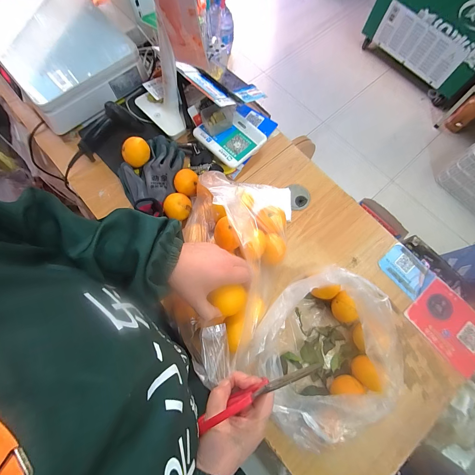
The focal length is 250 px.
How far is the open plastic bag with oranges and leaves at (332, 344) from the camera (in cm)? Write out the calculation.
Edge pixels: (328, 268), (328, 446)
Real size ~ 30.4 cm
Apparent size = 446 - 268 = 178 px
Depth = focal length * real size / apparent size = 250 * 30.4 / 178 = 42.7 cm
